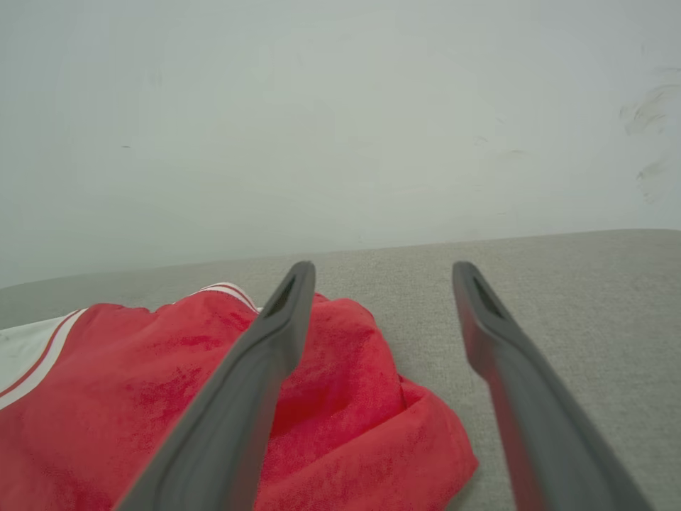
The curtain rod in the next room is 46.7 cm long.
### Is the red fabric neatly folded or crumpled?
Loosely crumpled

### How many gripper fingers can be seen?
Two gripper fingers can be seen.

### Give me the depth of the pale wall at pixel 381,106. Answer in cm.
Roughly 51.7 cm.

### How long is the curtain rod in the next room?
46.7 cm

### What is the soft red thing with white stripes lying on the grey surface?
A piece of red fabric, perhaps clothing

